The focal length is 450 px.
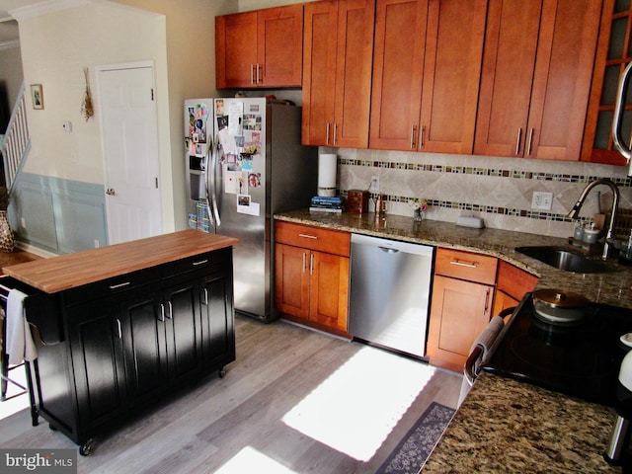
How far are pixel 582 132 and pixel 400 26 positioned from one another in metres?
1.30

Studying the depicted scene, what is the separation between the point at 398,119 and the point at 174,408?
7.53 feet

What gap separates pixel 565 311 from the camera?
1.46 metres

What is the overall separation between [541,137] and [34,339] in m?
2.86

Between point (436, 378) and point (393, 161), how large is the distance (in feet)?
5.34

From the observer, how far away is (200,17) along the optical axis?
362 cm

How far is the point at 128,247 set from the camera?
2402 millimetres

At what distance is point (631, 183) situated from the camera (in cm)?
263

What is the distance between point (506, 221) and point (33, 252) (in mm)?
5383

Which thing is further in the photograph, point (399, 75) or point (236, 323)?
point (236, 323)

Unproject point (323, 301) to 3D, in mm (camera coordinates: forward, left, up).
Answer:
(3336, -55, -485)

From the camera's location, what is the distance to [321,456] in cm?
216

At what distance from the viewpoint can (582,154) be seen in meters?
2.49

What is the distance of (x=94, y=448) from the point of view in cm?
215

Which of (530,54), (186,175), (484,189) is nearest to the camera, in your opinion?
(530,54)

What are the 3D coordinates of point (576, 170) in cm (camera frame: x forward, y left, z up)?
(280, -164, 42)

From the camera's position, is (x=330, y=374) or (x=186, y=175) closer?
(x=330, y=374)

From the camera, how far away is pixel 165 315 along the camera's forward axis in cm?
233

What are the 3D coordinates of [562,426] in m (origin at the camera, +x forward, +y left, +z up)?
(0.99, -0.55, -0.42)

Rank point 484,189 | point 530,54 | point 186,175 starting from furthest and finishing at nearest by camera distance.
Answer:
point 186,175 > point 484,189 > point 530,54

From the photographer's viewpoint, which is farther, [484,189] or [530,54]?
[484,189]

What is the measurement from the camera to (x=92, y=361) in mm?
2053

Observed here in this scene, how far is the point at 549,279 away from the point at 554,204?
1131mm
